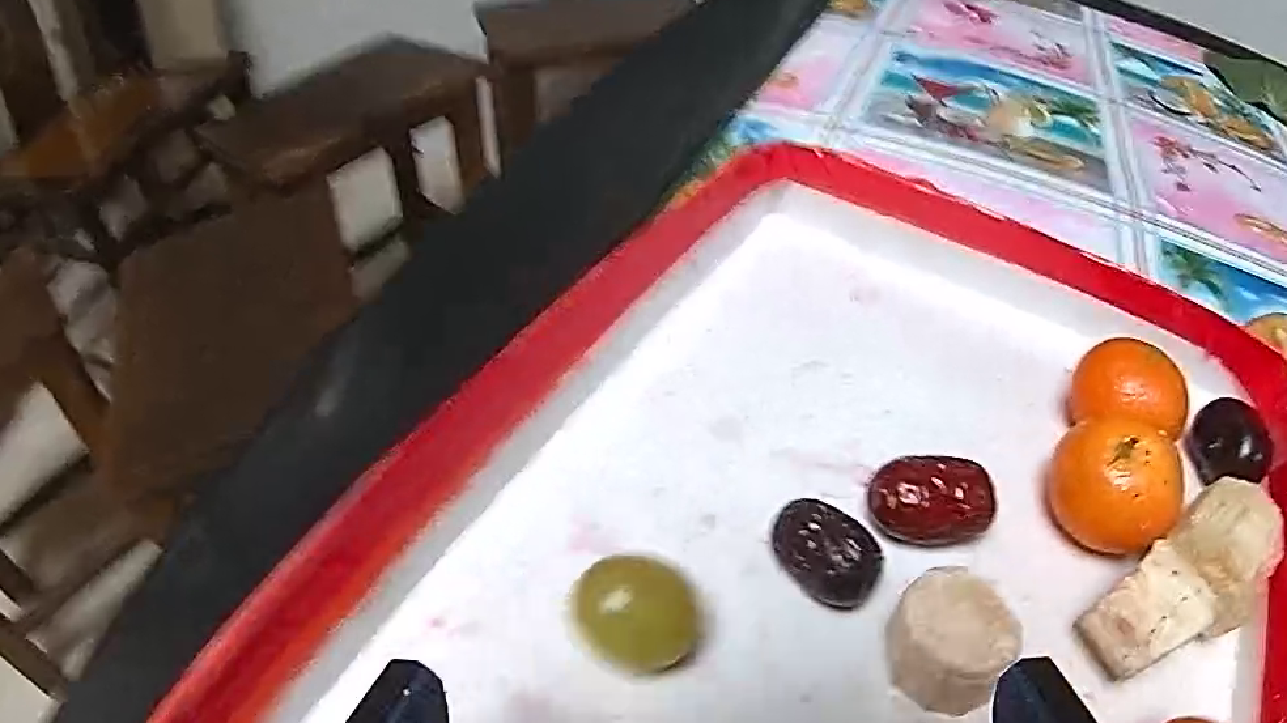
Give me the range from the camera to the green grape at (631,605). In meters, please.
around 0.157 meters

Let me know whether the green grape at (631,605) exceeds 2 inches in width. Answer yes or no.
no

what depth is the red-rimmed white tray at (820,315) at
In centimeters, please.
around 25.1 centimeters

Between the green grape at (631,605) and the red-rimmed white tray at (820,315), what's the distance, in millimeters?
around 129 millimeters

